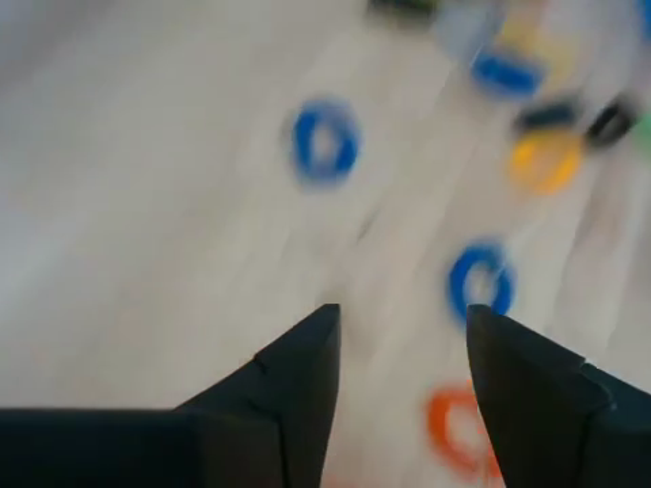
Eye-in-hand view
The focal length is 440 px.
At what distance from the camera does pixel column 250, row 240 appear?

10.9 inches

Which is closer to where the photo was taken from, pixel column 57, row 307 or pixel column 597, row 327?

pixel column 57, row 307

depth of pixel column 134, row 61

12.3 inches

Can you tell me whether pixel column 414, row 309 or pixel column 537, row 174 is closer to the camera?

pixel column 414, row 309

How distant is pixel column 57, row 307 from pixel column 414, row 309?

8.0 inches

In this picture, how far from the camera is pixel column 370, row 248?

11.3 inches

